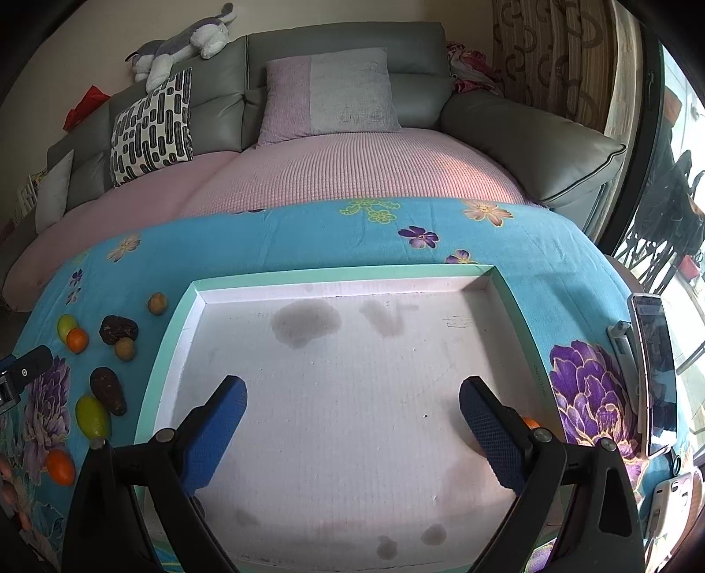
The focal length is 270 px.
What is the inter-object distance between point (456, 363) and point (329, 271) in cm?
12.8

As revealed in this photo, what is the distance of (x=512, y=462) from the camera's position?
0.203 ft

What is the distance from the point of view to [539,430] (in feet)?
0.21

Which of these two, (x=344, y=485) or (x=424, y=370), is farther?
(x=424, y=370)

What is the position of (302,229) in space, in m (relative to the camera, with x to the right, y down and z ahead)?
(-0.061, -0.091, 0.323)

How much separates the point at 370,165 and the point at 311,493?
486mm

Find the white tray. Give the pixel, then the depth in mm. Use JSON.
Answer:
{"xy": [194, 295], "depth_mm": 226}

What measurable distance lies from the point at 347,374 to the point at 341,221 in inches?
8.21

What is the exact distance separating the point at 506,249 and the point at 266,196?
1.257 ft

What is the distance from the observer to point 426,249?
28.6 cm

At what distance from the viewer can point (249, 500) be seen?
0.13m

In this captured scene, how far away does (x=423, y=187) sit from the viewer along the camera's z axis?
41.8 centimetres

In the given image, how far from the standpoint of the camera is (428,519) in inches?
4.78

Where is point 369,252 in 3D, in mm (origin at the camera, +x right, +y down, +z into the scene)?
(19, -54, 286)

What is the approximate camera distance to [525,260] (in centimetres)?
26.7

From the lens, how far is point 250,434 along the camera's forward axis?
0.535 ft

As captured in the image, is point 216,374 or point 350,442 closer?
point 350,442

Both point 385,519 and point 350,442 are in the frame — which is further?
point 350,442
